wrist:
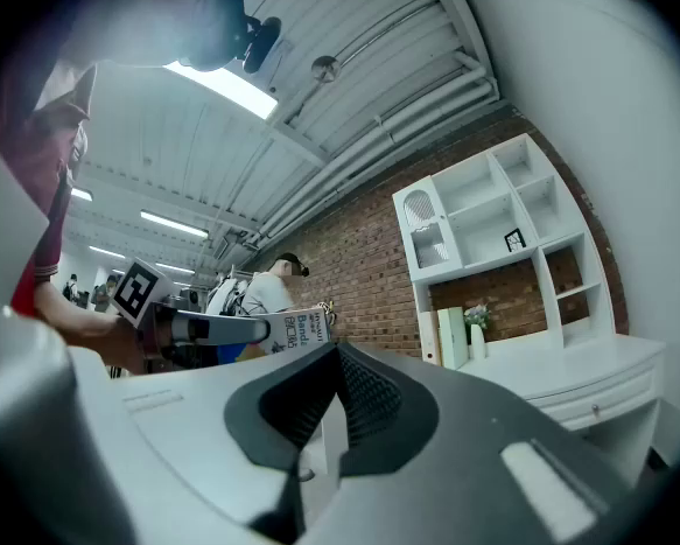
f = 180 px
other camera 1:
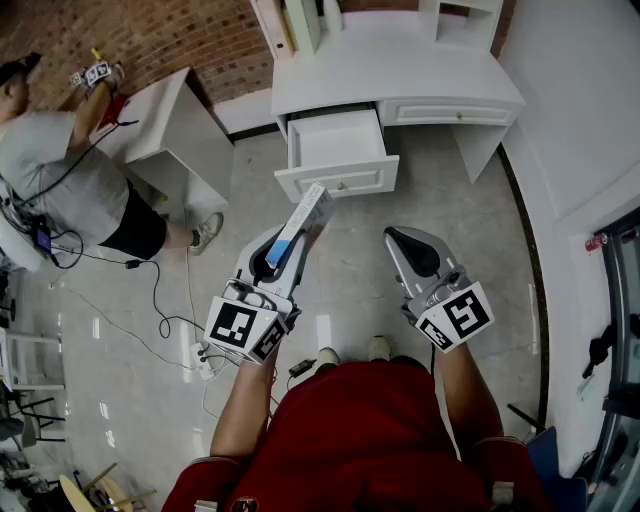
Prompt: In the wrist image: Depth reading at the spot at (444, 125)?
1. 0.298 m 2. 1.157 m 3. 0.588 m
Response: 2. 1.157 m

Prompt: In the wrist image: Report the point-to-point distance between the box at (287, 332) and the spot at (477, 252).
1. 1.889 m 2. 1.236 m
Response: 2. 1.236 m

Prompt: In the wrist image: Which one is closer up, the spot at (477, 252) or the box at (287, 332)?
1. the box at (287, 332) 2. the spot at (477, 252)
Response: 1. the box at (287, 332)

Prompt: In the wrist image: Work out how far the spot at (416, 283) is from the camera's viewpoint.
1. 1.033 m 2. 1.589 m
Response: 1. 1.033 m

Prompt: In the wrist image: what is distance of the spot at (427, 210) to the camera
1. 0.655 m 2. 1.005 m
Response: 2. 1.005 m

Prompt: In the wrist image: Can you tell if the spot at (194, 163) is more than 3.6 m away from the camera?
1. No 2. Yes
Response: 1. No

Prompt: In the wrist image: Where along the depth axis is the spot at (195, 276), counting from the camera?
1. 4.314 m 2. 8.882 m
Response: 1. 4.314 m

